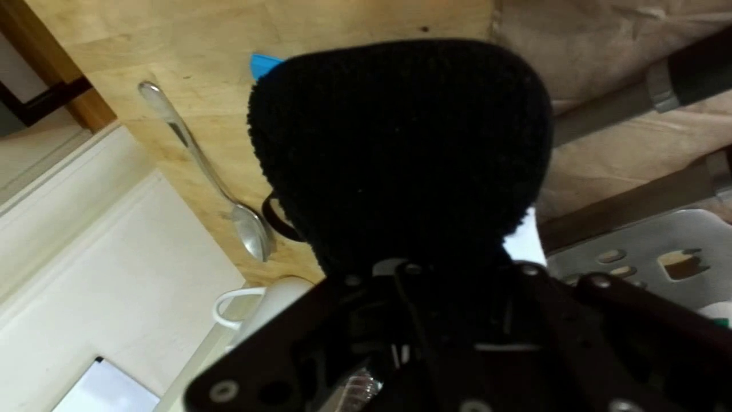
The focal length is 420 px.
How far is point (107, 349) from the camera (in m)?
1.54
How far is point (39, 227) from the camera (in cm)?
140.9
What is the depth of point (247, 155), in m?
0.35
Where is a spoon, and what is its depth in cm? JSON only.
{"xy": [200, 161], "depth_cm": 37.6}
